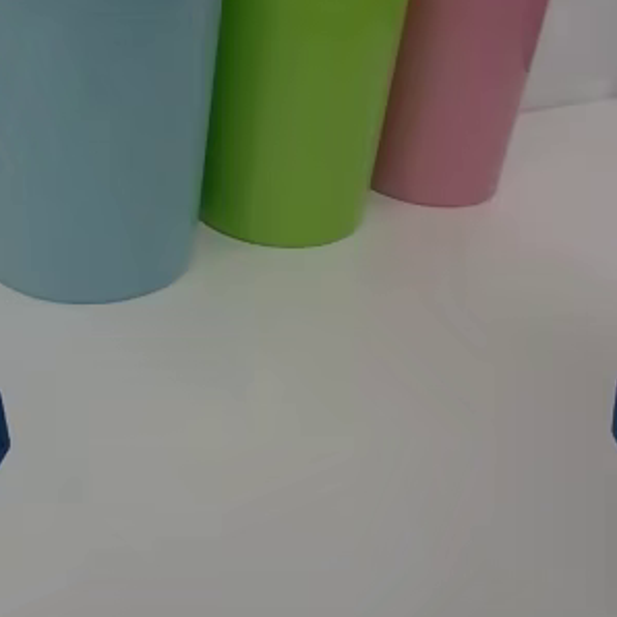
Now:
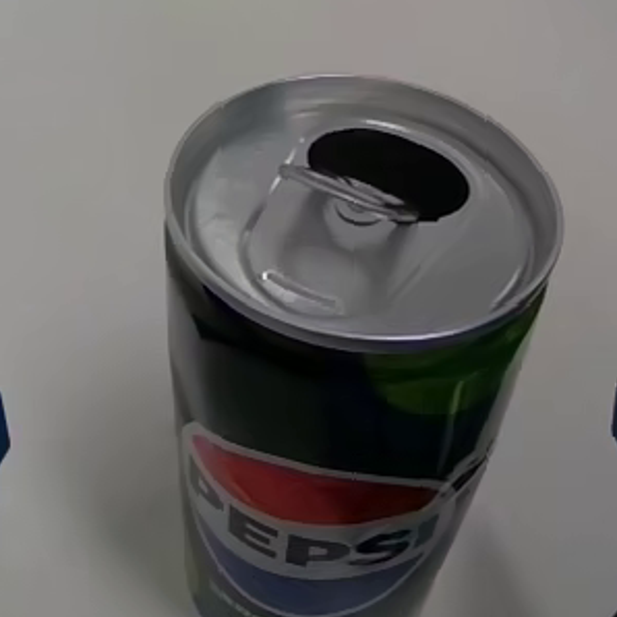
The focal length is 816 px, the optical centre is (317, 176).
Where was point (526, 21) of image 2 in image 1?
[535, 558]
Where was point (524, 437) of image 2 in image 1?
out of view
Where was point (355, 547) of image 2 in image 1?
out of view
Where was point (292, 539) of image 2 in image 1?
out of view
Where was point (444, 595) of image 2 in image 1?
out of view
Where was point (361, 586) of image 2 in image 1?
out of view
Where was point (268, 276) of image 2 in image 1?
out of view
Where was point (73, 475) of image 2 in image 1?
out of view
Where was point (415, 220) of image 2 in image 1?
out of view
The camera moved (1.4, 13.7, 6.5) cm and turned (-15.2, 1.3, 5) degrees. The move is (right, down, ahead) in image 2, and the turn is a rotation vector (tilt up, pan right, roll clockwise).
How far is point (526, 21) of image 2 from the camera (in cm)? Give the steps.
Same point in image 1: (535, 558)
Lens distortion: small
Without the rotation = (535, 558) rotated by (15.2, -1.3, -5) degrees = (520, 300)
Parallax in y = 300 − 21 = 279 px
Pixels from centre = 300 − 176 = 124 px
Depth = (focal length × move down − pixels from centre × move ahead) ÷ parallax = (816 × 13.7 − 124 × 6.5) ÷ 279 = (11179.2 − 806) ÷ 279 = 10373.2 ÷ 279 = 37.2 cm
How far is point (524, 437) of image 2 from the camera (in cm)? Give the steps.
Same point in image 1: out of view, so can't triangulate
Depth ≈ 20.1 cm
